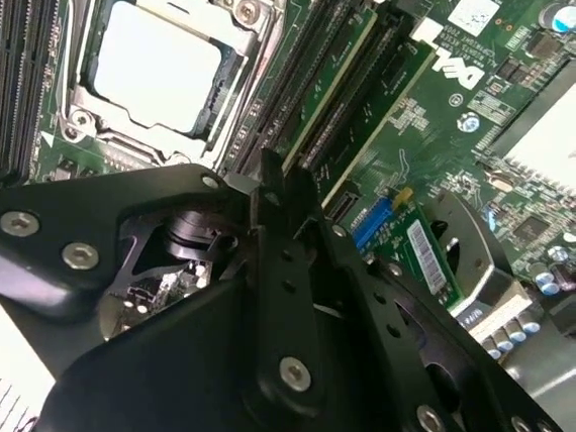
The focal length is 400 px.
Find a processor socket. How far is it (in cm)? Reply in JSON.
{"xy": [173, 43], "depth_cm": 14.8}
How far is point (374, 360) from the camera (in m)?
0.077
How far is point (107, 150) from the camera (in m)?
0.183
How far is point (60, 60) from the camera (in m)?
0.163
